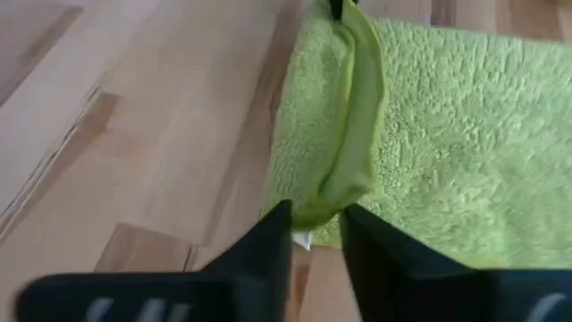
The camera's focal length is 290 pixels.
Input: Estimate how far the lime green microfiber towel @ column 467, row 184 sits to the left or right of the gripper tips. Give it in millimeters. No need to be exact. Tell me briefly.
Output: Around 72 mm right.
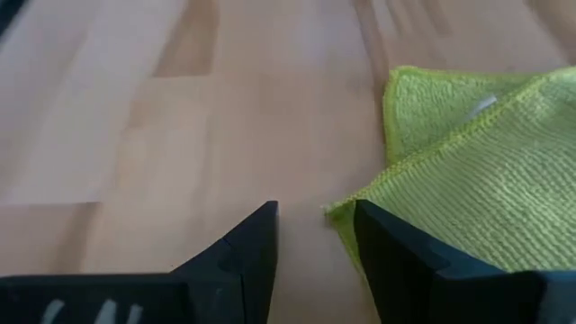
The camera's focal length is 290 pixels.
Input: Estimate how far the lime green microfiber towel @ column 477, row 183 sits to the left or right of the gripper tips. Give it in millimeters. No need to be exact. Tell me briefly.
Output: Around 61 mm right.
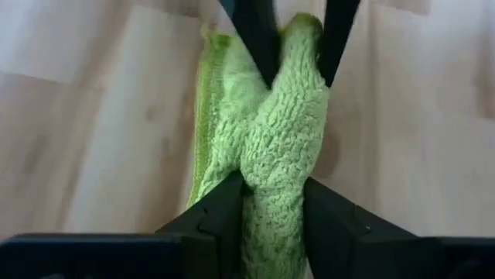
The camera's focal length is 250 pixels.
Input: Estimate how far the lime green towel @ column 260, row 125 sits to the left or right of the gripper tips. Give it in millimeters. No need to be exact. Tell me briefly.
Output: Around 6 mm left.
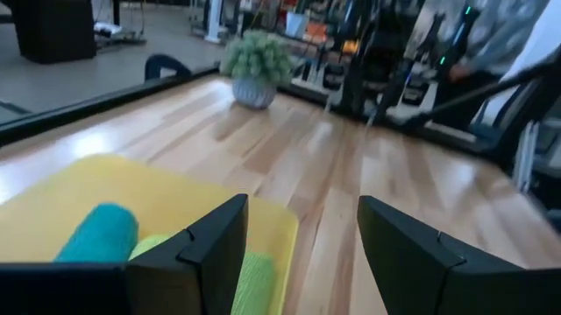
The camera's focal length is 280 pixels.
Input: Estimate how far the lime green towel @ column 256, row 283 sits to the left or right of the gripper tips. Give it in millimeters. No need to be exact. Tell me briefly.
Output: Around 28 mm left.
